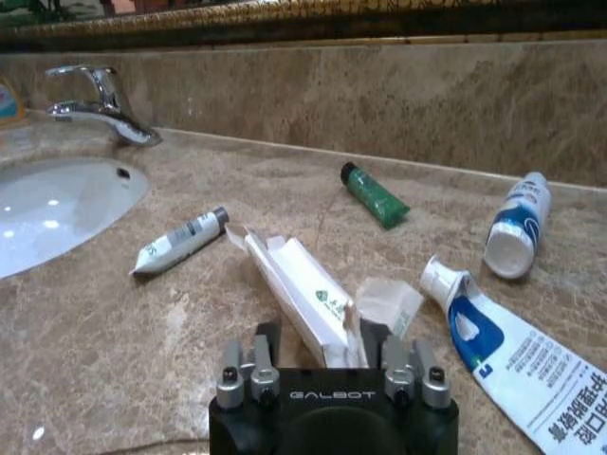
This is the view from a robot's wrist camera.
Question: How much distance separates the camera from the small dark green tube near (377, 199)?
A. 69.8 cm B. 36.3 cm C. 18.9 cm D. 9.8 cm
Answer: B. 36.3 cm

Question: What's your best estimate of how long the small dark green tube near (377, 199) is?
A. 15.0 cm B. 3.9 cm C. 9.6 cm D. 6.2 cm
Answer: C. 9.6 cm

